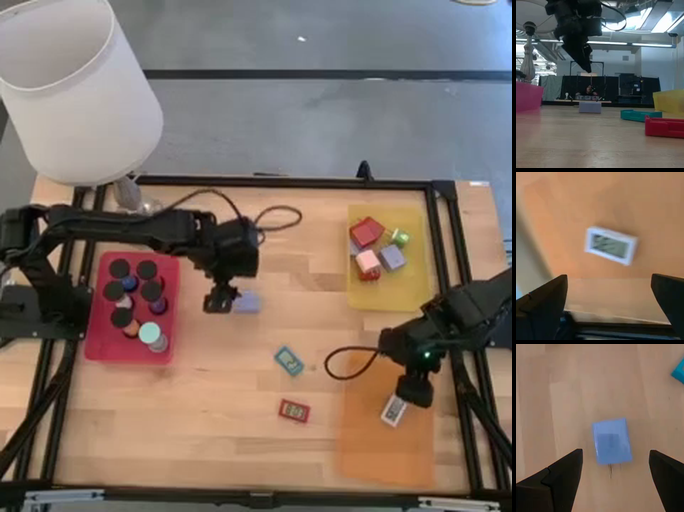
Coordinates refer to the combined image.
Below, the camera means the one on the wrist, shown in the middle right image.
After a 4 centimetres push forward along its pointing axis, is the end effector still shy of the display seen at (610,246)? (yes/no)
Yes
